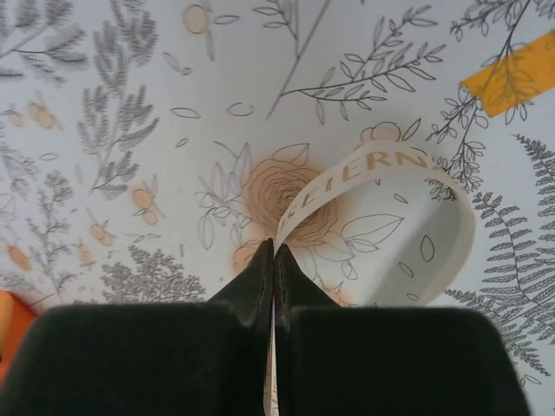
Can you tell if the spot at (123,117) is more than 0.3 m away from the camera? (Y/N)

N

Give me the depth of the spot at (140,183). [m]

0.165 m

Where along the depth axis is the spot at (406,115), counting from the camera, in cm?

11.3 cm

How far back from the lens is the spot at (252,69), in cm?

12.1 cm

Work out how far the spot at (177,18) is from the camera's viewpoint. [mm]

120 mm

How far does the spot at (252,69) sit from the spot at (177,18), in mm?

32 mm

